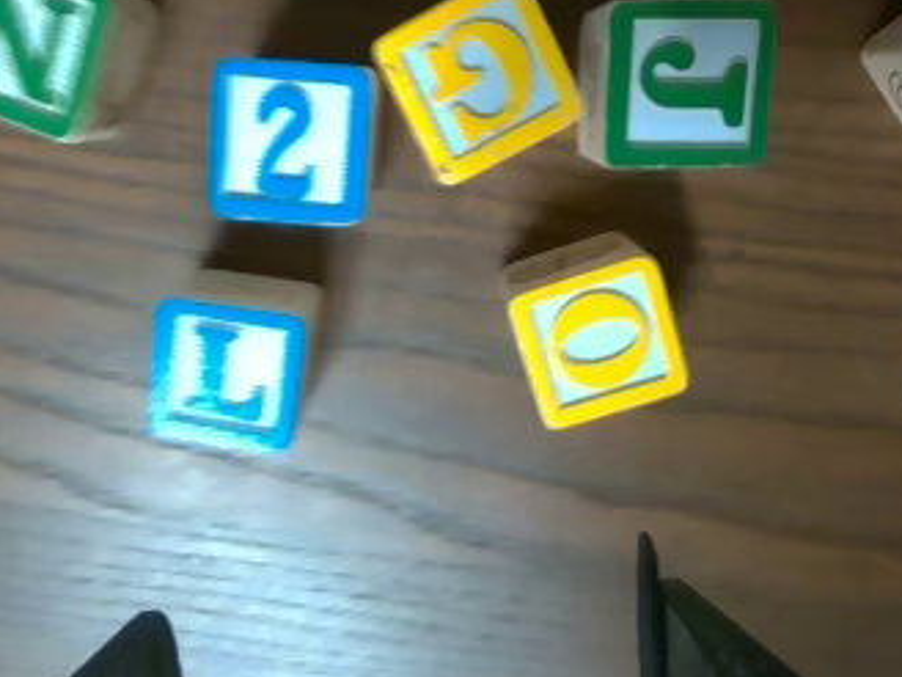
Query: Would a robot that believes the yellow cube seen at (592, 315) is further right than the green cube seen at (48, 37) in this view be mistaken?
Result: no
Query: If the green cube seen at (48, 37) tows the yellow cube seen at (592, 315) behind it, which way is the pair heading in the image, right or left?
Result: left
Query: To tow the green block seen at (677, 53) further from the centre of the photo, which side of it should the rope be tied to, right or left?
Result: right
